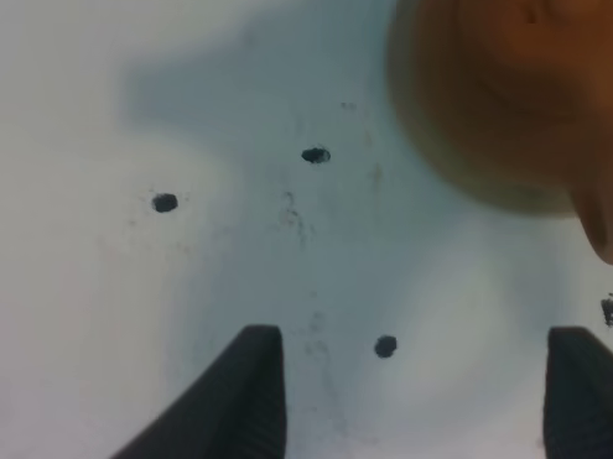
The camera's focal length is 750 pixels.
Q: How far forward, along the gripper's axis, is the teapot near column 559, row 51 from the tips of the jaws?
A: The teapot near column 559, row 51 is 8.9 cm ahead.
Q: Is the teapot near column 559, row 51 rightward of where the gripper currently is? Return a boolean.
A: true
